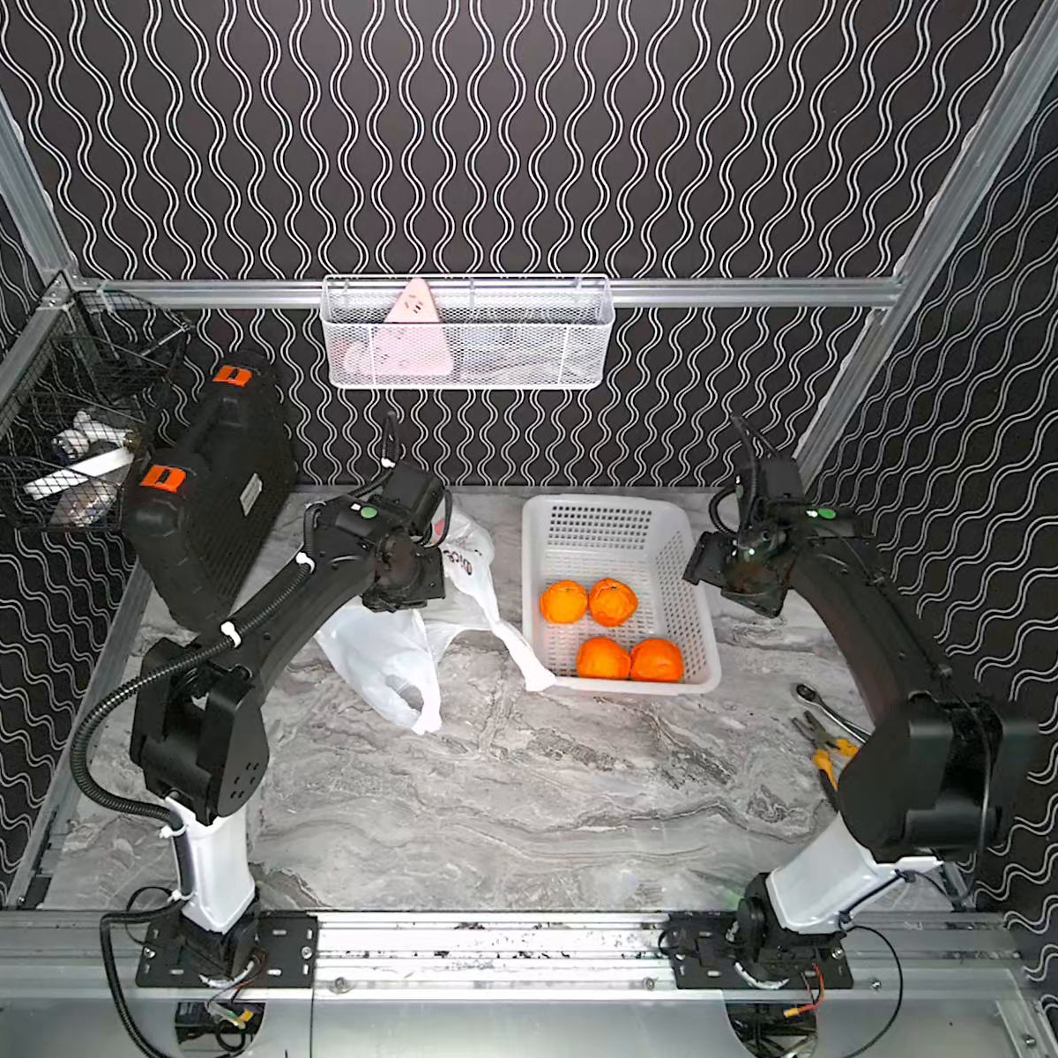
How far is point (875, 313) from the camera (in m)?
0.981
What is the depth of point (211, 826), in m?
0.537
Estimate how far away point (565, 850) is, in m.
0.836
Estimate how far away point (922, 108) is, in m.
0.792
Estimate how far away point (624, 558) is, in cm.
111.2
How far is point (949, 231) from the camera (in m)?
0.867
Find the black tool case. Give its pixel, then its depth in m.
(201, 517), 0.898 m
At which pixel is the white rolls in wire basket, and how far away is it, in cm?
(94, 456), 76.4 cm
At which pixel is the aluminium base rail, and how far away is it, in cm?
(355, 954), 77.0 cm
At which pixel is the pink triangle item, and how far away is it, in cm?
(412, 341), 88.0 cm
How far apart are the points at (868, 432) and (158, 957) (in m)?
1.232
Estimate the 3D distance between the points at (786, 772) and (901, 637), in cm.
46.7
